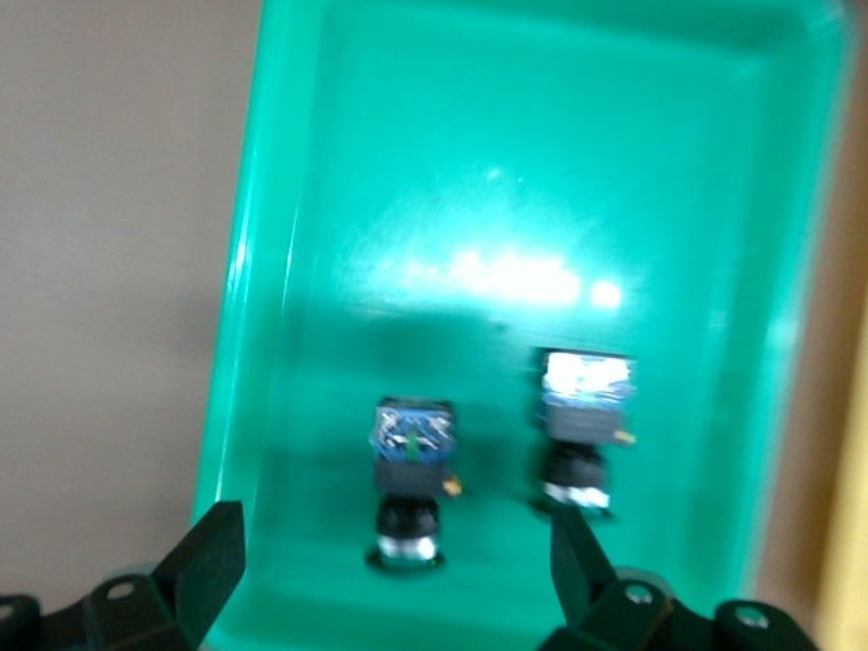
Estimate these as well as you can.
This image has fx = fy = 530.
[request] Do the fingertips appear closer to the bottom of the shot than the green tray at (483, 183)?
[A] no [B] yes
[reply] [B]
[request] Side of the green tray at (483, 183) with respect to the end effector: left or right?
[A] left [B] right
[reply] [B]
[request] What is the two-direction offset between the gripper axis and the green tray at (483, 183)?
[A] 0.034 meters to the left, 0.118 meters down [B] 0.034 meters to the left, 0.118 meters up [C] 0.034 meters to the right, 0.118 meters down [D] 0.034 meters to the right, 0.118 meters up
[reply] [D]
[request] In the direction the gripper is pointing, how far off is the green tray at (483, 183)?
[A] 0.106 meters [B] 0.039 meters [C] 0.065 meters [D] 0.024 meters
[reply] [A]
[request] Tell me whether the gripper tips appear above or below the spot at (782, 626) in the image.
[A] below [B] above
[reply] [B]
